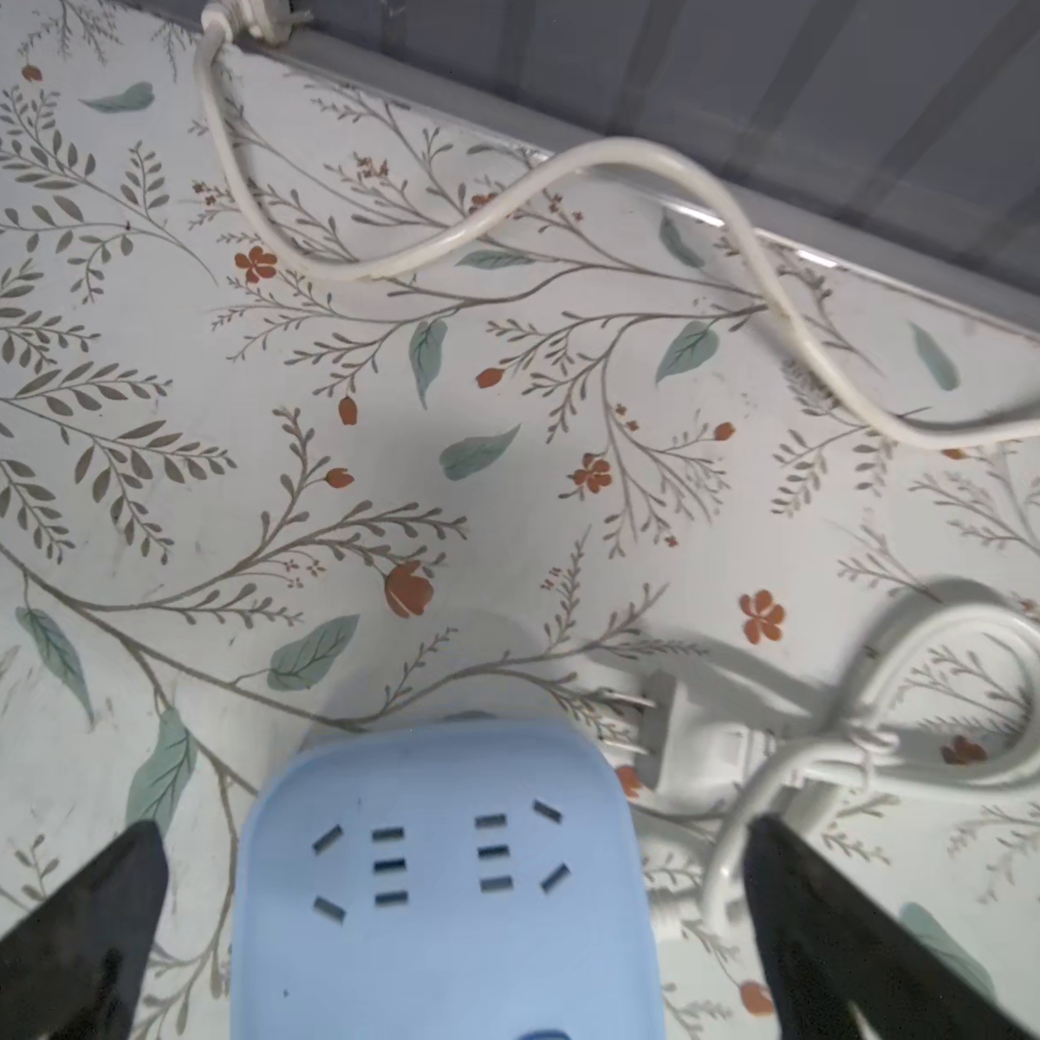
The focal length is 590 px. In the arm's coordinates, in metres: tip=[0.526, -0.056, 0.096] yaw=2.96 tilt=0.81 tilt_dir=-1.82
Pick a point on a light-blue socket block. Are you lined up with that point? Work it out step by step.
Light-blue socket block: pixel (444, 938)
Where the gripper would land if lowered straight down: (433, 818)
Offset right in the image: about 0.002 m
Offset up in the image: about -0.024 m
Image right, in the arm's axes = (cos(yaw), sin(yaw)) = (cos(2.96), sin(2.96)) = (-0.984, 0.181)
Image up, in the arm's axes = (-sin(yaw), cos(yaw)) = (-0.181, -0.984)
Move = offset right * image right + offset up * image up = 0.002 * (-0.984, 0.181) + (-0.024) * (-0.181, -0.984) = (0.002, 0.024) m
Goal = tip + move = (0.526, -0.056) + (0.002, 0.024) = (0.528, -0.032) m
Distance to move = sqrt(0.002^2 + 0.024^2) = 0.024 m
Lined up (within 0.02 m)? 0.024 >= 0.02, so no
